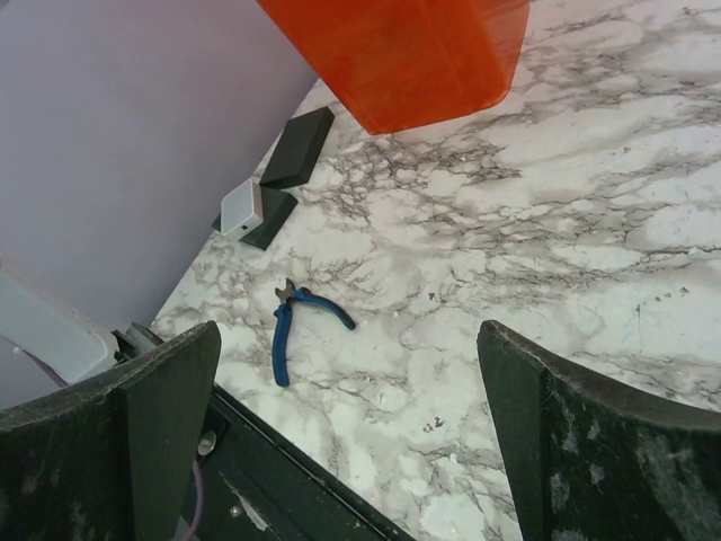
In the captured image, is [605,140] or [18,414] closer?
[18,414]

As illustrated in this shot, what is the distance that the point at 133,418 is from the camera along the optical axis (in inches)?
3.75

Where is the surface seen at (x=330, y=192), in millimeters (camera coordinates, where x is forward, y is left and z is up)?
(684, 52, 126)

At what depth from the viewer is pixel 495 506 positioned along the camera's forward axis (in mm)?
342

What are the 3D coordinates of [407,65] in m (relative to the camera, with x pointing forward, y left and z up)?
(0.555, -0.055, 0.263)

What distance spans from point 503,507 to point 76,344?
0.446 metres

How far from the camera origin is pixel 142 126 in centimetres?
75.5

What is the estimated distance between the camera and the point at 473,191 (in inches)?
20.58

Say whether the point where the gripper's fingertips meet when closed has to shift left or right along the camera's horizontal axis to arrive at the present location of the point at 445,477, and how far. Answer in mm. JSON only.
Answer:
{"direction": "right", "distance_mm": 75}

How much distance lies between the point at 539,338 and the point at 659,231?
5.48 inches

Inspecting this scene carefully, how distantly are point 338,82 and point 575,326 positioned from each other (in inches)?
17.73

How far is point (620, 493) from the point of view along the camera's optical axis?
0.066 metres

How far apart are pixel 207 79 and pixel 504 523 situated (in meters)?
0.832

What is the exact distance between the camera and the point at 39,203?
2.221ft

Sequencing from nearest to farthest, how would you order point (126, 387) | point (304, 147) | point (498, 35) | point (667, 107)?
1. point (126, 387)
2. point (667, 107)
3. point (498, 35)
4. point (304, 147)

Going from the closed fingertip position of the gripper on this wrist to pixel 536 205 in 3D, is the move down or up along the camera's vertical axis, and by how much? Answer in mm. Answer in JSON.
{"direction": "up", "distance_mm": 91}

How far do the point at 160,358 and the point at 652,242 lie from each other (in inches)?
15.99

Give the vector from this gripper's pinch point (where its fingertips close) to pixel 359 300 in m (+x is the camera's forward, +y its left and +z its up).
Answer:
(0.385, -0.001, -0.013)

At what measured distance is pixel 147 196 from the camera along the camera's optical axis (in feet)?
2.571

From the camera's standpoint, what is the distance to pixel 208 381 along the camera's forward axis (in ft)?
0.461

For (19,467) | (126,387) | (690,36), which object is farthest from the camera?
(690,36)

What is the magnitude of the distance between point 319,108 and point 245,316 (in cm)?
40.0

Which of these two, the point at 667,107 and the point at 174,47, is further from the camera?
the point at 174,47

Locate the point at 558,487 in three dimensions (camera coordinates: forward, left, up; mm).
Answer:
(88, -39, -43)

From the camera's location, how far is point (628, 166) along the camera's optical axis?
1.407 feet

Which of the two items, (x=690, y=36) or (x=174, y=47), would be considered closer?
(x=690, y=36)

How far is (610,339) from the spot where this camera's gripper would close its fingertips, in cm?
29.6
